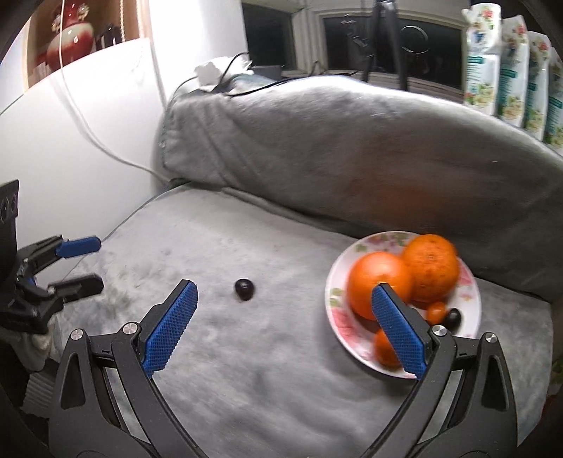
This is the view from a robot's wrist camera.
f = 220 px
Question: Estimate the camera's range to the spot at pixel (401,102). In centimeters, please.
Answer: The depth is 16.8 cm.

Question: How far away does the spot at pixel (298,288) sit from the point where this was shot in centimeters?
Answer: That's 24.2 cm.

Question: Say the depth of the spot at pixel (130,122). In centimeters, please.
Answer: Roughly 34.8 cm from the viewpoint.

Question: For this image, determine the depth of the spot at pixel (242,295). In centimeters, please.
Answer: I'd say 23.3 cm.

